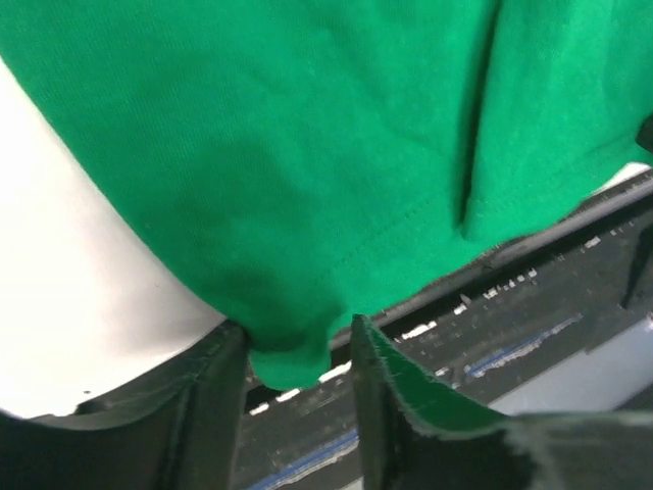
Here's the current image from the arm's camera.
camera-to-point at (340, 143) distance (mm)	125
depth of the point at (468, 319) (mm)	225
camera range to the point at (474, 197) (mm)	155
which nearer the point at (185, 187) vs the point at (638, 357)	point at (185, 187)
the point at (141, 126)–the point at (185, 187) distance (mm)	18
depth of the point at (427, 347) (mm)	222
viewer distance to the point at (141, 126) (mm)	99
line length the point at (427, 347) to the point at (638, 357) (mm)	294
